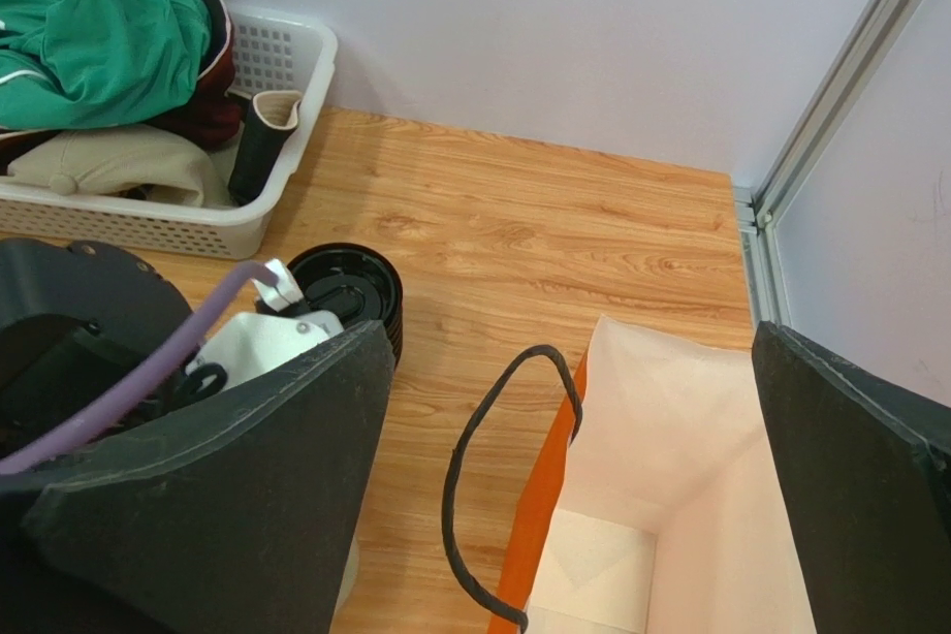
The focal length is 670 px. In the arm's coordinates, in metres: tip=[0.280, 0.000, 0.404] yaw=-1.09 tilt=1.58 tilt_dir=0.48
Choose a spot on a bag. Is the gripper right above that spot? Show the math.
Bag: at (651, 549)
Going straight down, the gripper lands: below the image
Gap right in the image ≈ 0.138 m
Gap up in the image ≈ 0.074 m
Image right, in the arm's axes = (cos(yaw), sin(yaw)) = (cos(-1.09), sin(-1.09)) = (0.462, -0.887)
Image up, in the arm's axes = (-sin(yaw), cos(yaw)) = (0.887, 0.462)
Move = gap right × image right + gap up × image up = 0.138 × (0.462, -0.887) + 0.074 × (0.887, 0.462) = (0.129, -0.088) m
Goal = tip + move = (0.280, 0.000) + (0.129, -0.088) = (0.409, -0.088) m
Length of the move = √(0.129² + (-0.088)²) = 0.156 m
Lined up (within 0.02 m)? 0.156 ≥ 0.02, so no
